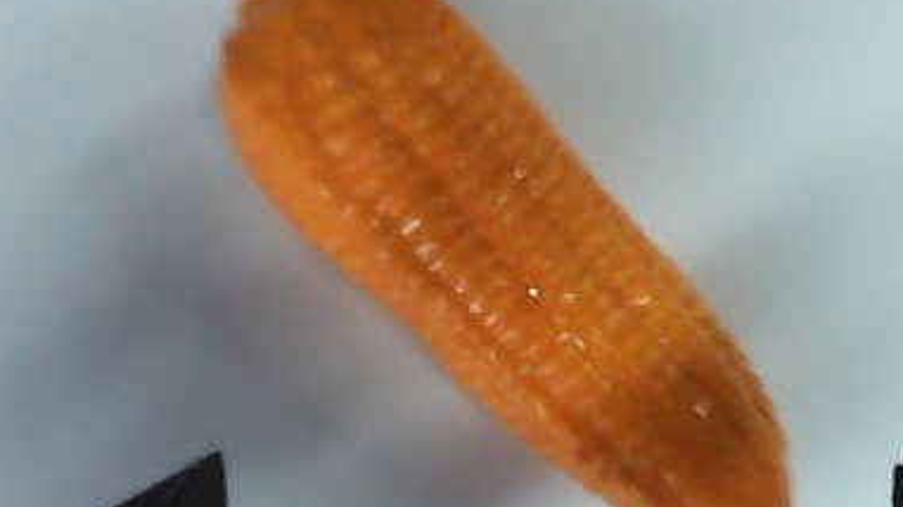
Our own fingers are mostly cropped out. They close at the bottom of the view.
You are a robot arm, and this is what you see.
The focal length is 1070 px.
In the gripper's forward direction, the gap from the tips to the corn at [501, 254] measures 59 mm.
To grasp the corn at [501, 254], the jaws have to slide left.
